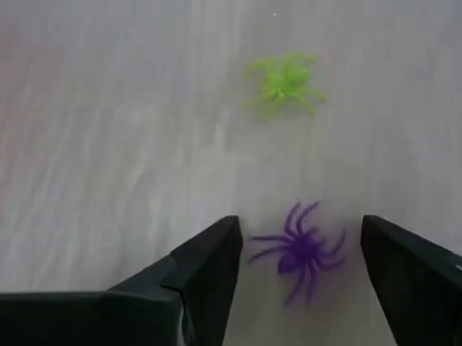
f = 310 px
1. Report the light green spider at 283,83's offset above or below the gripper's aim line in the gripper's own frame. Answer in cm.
up 4.8 cm
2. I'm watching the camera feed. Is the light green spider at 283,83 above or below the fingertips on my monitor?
above
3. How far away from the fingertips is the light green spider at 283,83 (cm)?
~5.9 cm
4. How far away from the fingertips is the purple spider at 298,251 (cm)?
~0.8 cm
